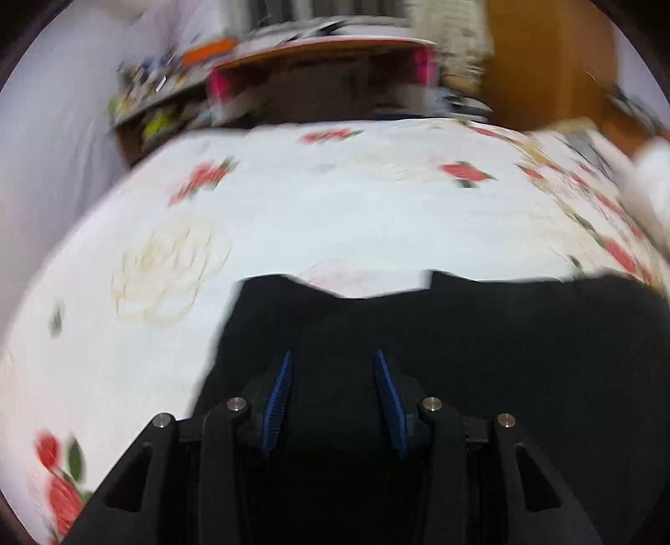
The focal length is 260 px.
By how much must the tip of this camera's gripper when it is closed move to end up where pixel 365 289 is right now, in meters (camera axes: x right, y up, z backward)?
(0.031, 0.033, -0.100)

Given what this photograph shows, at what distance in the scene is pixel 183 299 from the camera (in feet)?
0.773

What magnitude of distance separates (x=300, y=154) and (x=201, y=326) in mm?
412

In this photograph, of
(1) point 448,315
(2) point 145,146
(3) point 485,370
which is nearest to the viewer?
(3) point 485,370

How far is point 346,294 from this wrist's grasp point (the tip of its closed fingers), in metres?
0.102

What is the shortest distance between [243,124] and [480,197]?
124.1 cm

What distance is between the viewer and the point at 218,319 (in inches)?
8.57

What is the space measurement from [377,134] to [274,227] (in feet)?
1.477

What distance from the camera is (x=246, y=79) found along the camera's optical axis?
849 millimetres

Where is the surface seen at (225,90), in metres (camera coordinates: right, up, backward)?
(-0.388, 0.723, -0.678)

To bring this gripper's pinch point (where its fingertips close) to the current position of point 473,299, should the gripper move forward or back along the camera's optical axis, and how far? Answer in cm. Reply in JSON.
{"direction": "forward", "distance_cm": 4.6}

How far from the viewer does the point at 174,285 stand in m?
0.249

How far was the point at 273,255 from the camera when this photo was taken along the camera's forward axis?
0.887 ft

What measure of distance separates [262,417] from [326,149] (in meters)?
0.533

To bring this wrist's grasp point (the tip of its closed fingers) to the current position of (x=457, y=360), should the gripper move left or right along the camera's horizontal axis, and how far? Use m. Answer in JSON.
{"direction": "right", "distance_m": 0.080}

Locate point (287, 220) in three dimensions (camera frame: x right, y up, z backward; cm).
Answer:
(-5.5, 8.4, -31.2)

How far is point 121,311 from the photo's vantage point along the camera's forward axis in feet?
0.732

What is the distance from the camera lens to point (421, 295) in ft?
0.582

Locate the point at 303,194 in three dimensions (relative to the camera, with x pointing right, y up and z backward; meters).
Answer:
(-0.040, 0.135, -0.355)

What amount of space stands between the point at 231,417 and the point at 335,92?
1593mm

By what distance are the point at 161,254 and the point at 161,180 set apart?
0.303 metres

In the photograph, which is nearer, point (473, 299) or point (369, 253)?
point (473, 299)

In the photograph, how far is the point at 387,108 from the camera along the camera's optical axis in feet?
3.353

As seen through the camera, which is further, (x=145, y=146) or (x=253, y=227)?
(x=145, y=146)

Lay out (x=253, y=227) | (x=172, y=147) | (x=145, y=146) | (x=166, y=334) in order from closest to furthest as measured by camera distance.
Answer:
(x=166, y=334) → (x=253, y=227) → (x=172, y=147) → (x=145, y=146)

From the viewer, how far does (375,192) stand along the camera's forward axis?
34.4 centimetres

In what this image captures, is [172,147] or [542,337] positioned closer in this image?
[542,337]
